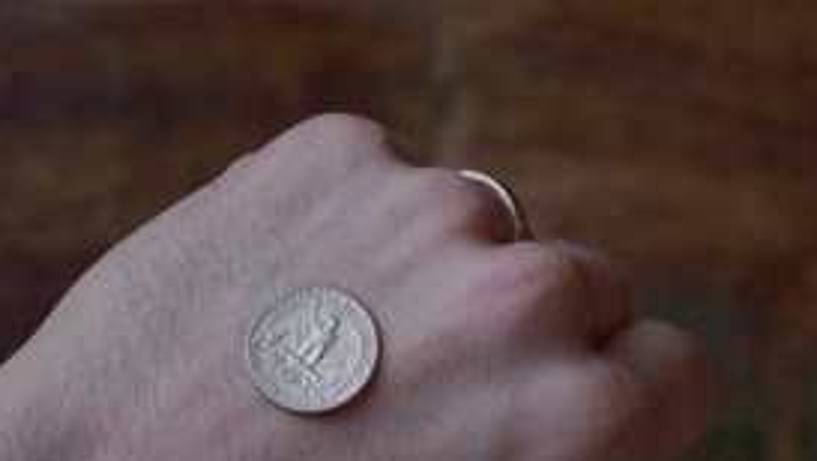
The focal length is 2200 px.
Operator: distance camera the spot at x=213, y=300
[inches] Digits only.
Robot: 16.3
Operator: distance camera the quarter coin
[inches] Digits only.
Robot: 15.6
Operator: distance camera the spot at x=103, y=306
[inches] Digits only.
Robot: 16.4
